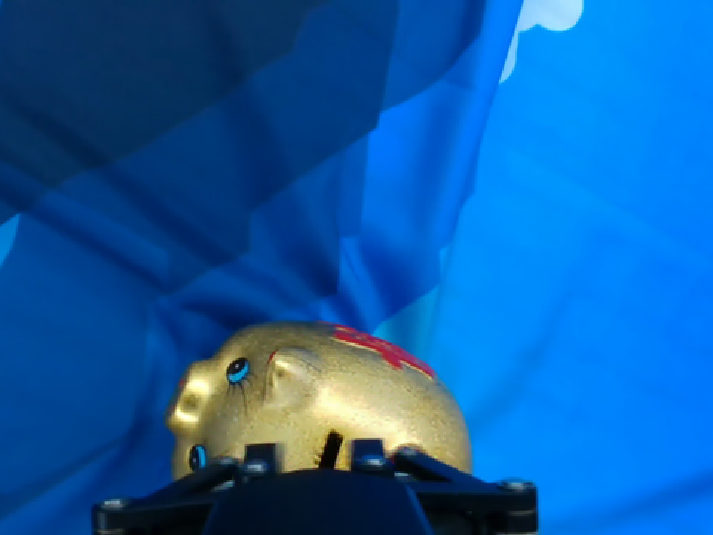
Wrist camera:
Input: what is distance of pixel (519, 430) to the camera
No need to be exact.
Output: 45 cm
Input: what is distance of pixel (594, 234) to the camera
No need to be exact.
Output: 46 cm
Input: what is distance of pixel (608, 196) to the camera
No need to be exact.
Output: 47 cm
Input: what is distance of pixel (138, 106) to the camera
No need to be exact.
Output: 39 cm
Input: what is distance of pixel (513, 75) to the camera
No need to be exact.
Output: 45 cm
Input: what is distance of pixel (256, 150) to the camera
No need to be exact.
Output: 40 cm
